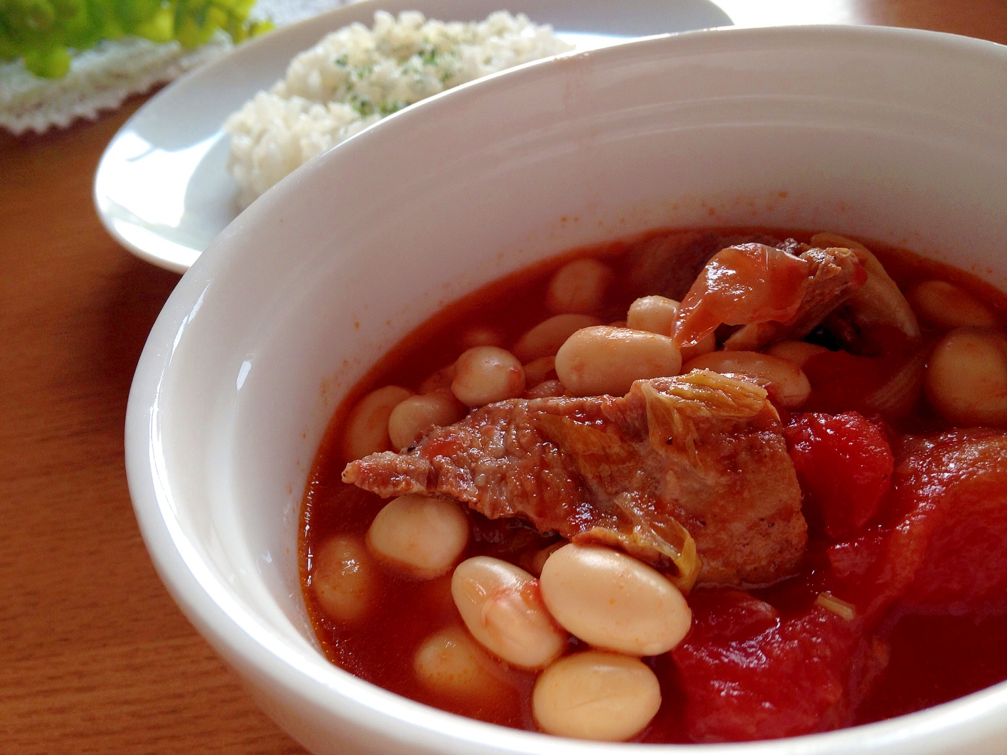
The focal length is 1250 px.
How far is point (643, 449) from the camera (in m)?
0.134
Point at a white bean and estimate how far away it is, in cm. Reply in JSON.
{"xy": [614, 600], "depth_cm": 12.2}
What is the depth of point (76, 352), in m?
0.195
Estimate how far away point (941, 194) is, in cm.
15.2
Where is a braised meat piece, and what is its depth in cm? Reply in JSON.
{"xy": [624, 475], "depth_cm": 13.5}
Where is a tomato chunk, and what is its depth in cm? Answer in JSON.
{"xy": [768, 668], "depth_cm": 12.1}
